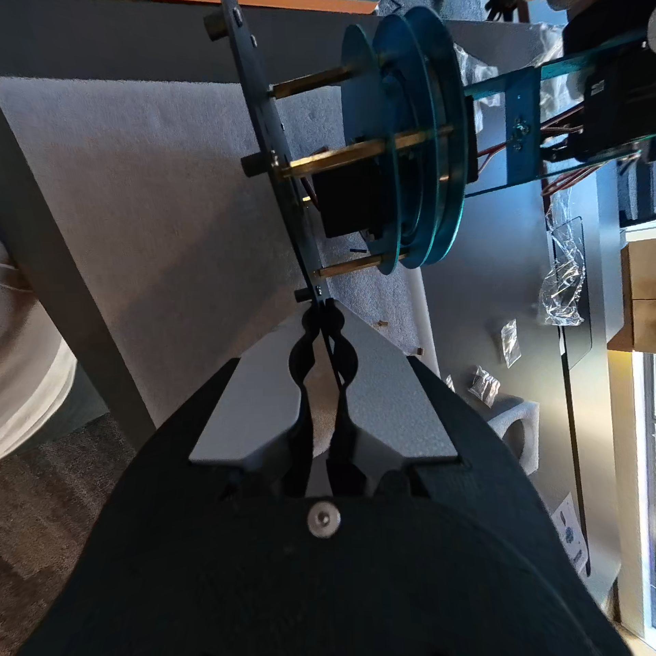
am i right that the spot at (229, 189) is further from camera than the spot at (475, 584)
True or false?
true
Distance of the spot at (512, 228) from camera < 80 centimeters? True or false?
true
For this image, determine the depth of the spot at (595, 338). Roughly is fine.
54 centimeters
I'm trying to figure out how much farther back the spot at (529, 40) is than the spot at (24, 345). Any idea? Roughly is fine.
23 centimeters
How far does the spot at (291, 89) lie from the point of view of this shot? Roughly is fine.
12 centimeters
